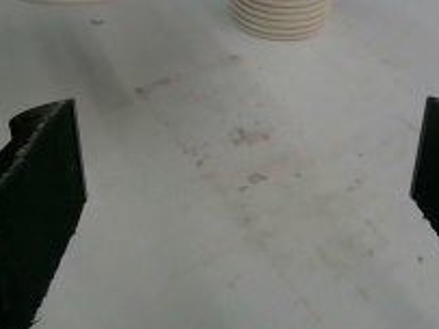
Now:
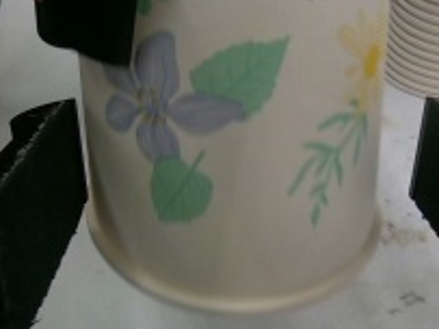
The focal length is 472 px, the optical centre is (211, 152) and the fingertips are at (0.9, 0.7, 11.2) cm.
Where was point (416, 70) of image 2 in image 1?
[255, 13]
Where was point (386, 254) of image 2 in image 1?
[237, 152]
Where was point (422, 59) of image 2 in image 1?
[258, 2]
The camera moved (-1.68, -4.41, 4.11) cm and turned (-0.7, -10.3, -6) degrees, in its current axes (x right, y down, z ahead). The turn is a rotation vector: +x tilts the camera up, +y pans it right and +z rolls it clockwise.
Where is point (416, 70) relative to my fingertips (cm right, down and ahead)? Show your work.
In image 1: (255, 13)
Lens distortion: small
Corrected for the turn = (255, 13) rotated by (0.7, 10.3, 6) degrees = (359, 12)
Disparity in y = 12 − 70 = -58 px
Pixels from centre = 12 − 152 = -140 px
Depth = (focal length × move down − pixels from centre × move ahead) ÷ disparity = (472 × (-4.41) − (-140) × 4.11) ÷ (-58) = (-2081.52 − (-575.4)) ÷ (-58) = -1506.12 ÷ (-58) = 26.0 cm
Right of the camera = (x − centre x) × depth ÷ focal length = (416 − 211) × 26.0 ÷ 472 = 11.3 cm
Down from the camera = (y − centre y) × depth ÷ focal length = (70 − 152) × 26.0 ÷ 472 = -4.5 cm
Offset = (right, down, depth) − fingertips = (11.3, -4.5, 26.0) − (0.9, 0.7, 11.2) = (10.4, -5.2, 14.8) cm
Between the fingers? no
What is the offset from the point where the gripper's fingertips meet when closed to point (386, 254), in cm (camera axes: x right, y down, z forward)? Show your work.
In image 1: (237, 152)
Lens distortion: small
Corrected for the turn = (237, 152) rotated by (0.7, 10.3, 6) degrees = (324, 153)
Disparity in y = 153 − 254 = -101 px
Pixels from centre = 153 − 152 = 1 px
Depth = (focal length × move down − pixels from centre × move ahead) ÷ disparity = (472 × (-4.41) − 1 × 4.11) ÷ (-101) = (-2081.52 − 4.11) ÷ (-101) = -2085.63 ÷ (-101) = 20.6 cm
Right of the camera = (x − centre x) × depth ÷ focal length = (386 − 211) × 20.6 ÷ 472 = 7.6 cm
Down from the camera = (y − centre y) × depth ÷ focal length = (254 − 152) × 20.6 ÷ 472 = 4.5 cm
Offset = (right, down, depth) − fingertips = (7.6, 4.5, 20.6) − (0.9, 0.7, 11.2) = (6.7, 3.8, 9.4) cm
Between the fingers? no
